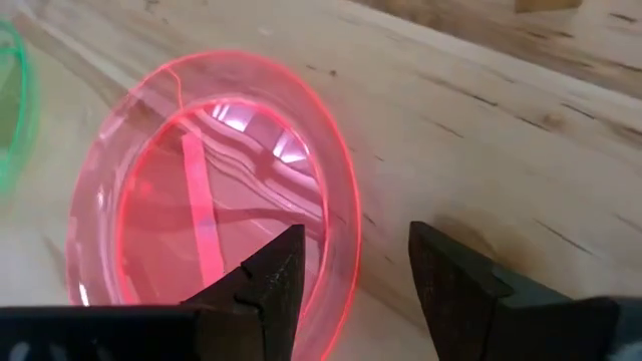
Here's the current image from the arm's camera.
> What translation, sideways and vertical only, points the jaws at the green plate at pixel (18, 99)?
9.4 inches left, then 1.1 inches up
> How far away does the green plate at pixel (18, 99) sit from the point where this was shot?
~9.3 inches
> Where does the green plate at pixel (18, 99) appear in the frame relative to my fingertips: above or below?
above
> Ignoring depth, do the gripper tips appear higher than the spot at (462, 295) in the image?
yes
